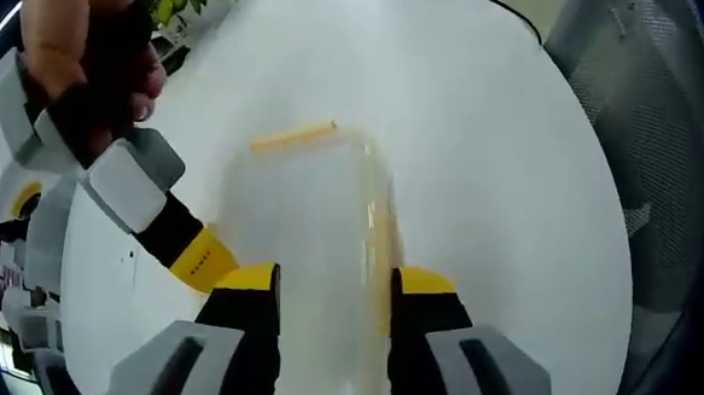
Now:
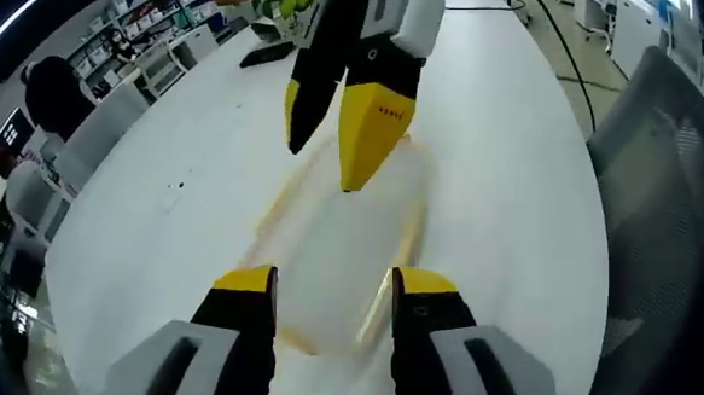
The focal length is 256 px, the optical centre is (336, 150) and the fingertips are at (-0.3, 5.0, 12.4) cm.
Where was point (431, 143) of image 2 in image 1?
[360, 118]
